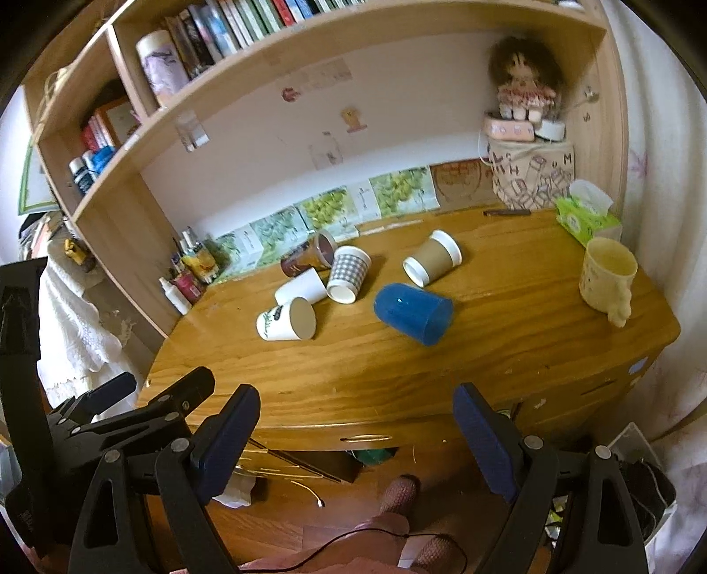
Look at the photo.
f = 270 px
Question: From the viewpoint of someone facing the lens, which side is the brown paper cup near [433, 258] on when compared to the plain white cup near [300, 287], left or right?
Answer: Left.

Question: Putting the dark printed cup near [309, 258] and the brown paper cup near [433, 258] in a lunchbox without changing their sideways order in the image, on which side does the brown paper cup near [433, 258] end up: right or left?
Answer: Right.

